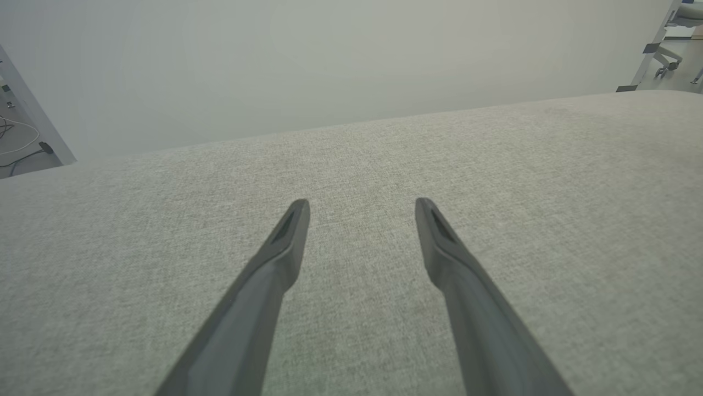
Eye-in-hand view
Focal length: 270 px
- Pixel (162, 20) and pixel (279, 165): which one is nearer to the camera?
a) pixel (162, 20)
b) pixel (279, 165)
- b)
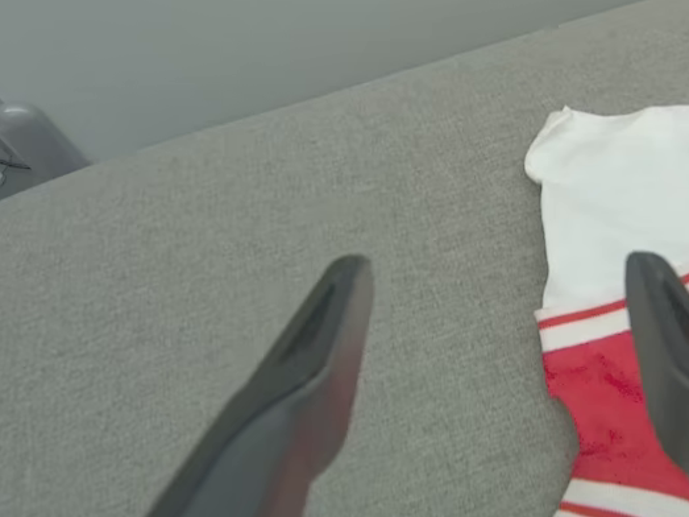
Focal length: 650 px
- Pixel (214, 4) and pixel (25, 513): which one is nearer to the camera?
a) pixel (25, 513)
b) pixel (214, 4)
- a)
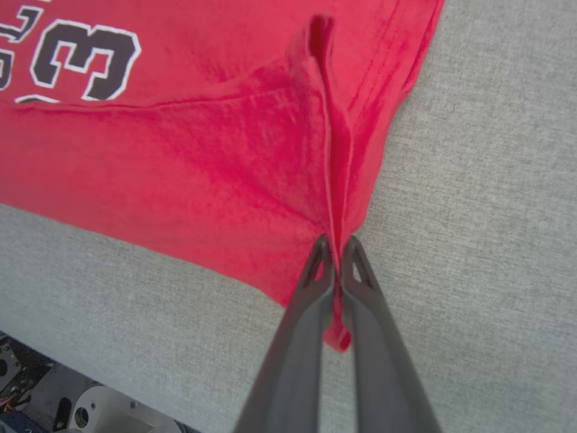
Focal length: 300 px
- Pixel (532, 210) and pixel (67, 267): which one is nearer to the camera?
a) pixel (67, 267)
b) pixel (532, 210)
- b)
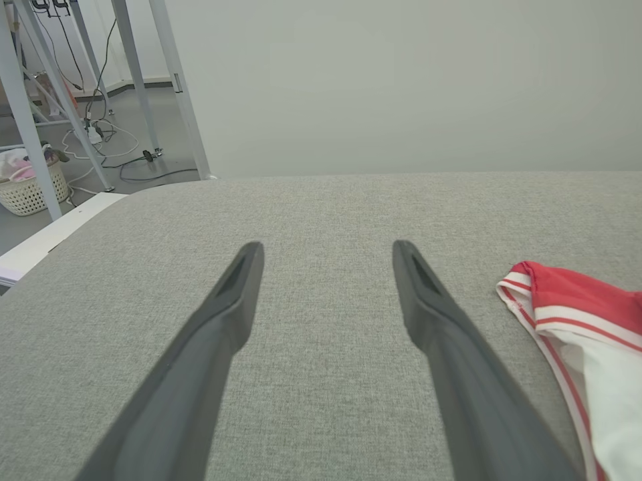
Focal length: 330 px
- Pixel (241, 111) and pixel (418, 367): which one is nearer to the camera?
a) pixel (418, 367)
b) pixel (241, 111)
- a)
